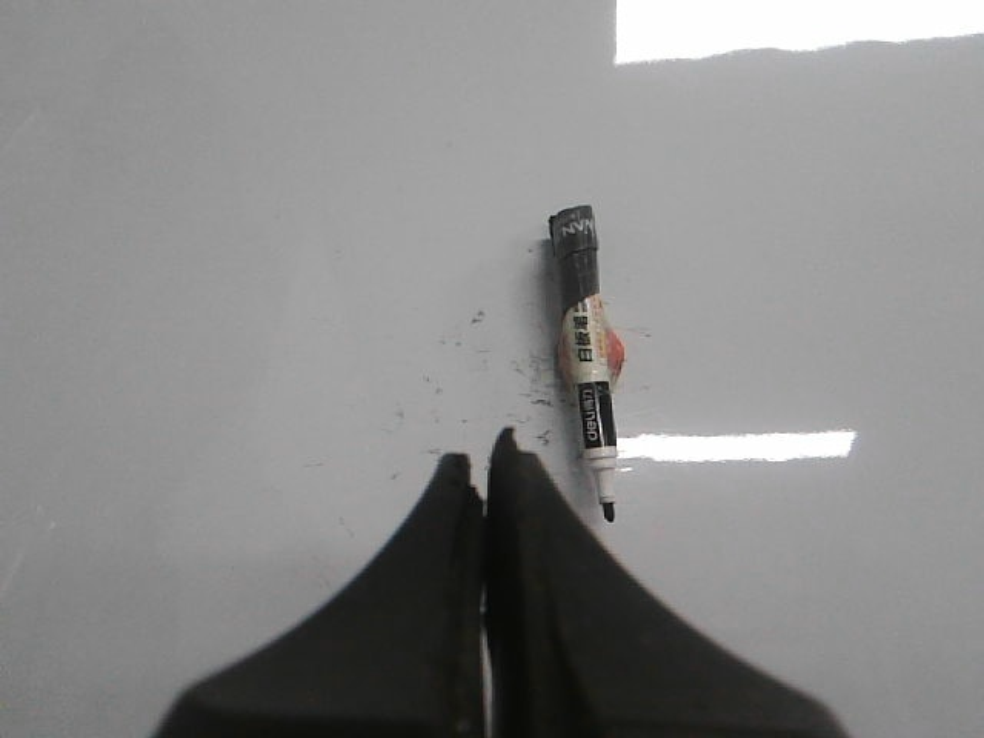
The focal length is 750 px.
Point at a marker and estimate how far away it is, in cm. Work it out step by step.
Location: (589, 349)
Edge pixels: (559, 212), (616, 465)
Size in the image = sqrt((616 - 559)^2 + (465 - 212)^2) = 259 px
Real size ≈ 11.3 cm
Depth = focal length * real size / size in the image = 750 * 11.3 / 259 = 32.7 cm
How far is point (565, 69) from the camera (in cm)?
37.7
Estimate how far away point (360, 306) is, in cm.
36.2
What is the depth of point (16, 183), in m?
0.382
